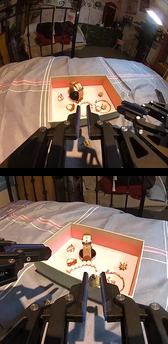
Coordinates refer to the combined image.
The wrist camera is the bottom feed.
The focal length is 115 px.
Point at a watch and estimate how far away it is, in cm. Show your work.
Location: (87, 247)
Edges: (86, 233), (86, 261)
Size in the image = 261 − 233 = 28 px
Real size ≈ 6.0 cm
Distance = focal length × real size / size in the image = 115 × 6.0 / 28 = 24.6 cm
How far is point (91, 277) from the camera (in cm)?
12.8
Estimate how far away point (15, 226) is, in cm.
38.7
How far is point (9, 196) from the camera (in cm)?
87.7
